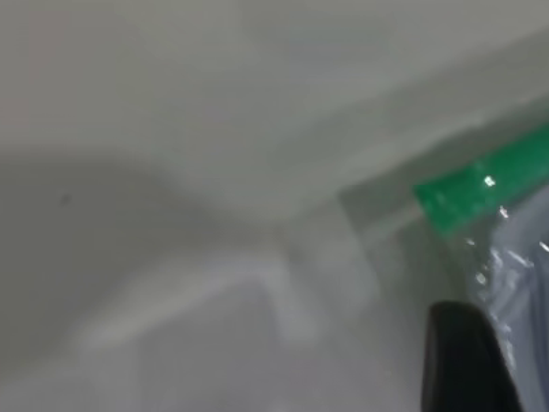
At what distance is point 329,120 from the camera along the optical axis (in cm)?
17.8

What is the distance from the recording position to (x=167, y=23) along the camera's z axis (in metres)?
0.165

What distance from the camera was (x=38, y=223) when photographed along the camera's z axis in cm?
16.3

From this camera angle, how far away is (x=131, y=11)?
0.164 meters

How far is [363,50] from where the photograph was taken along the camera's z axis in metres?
0.177

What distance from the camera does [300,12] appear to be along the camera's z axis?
0.566 feet
